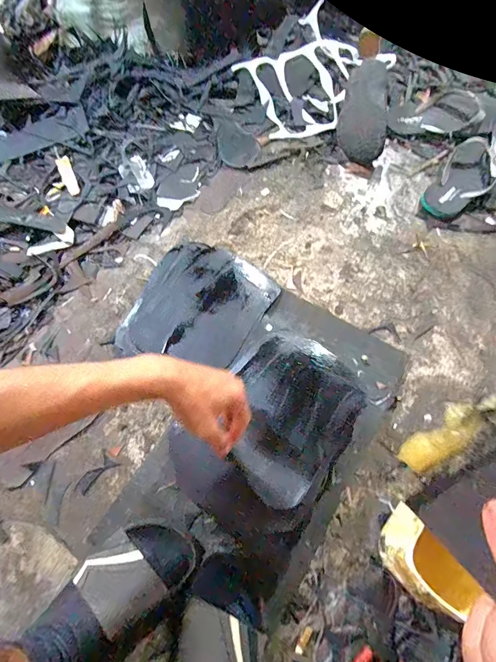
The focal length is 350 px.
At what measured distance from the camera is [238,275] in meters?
0.672

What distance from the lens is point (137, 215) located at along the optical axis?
76.9cm

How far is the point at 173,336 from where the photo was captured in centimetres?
60.9

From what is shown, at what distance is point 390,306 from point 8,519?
724 mm

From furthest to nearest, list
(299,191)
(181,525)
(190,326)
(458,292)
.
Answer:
(299,191) → (458,292) → (190,326) → (181,525)

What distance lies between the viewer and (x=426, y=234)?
2.429 feet

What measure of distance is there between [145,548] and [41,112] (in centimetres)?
92.0

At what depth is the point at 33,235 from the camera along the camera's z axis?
74.3 cm

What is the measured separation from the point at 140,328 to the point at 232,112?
1.979ft

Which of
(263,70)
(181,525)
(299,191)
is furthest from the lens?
(263,70)

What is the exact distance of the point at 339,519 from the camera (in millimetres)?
544

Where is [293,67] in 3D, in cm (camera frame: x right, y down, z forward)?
(11.2, -65.3, 86.4)

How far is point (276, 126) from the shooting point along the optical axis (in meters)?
0.835

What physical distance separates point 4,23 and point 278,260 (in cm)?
103.5

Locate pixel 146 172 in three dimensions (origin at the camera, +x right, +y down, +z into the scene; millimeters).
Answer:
(-230, -360, 789)

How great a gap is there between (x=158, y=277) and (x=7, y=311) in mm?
311

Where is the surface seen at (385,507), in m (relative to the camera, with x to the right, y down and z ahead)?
(0.209, 0.267, 0.546)

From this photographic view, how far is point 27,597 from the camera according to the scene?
1.593 ft

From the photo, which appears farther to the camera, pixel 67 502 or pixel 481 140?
pixel 481 140

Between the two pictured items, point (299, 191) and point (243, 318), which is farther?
point (299, 191)

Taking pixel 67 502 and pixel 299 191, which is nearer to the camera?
pixel 67 502

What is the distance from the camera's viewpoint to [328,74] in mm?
851
